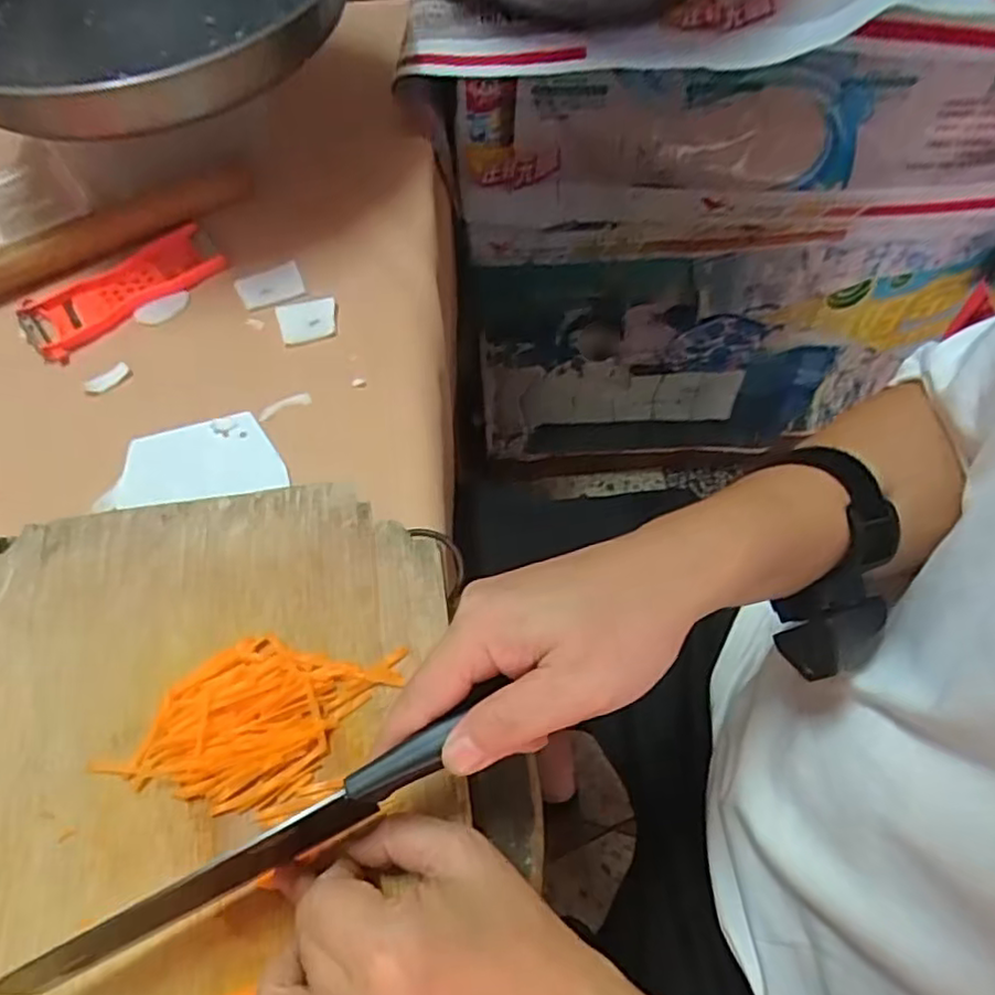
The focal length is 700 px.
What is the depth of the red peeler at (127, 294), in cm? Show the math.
Edges: (28, 341), (214, 248)
Physical span: about 17.6 cm
Span in pixels = sqrt((214 - 28)^2 + (341 - 248)^2) = 208 px
Depth = focal length * physical span / span in pixels = 700 * 17.6 / 208 = 59.2 cm
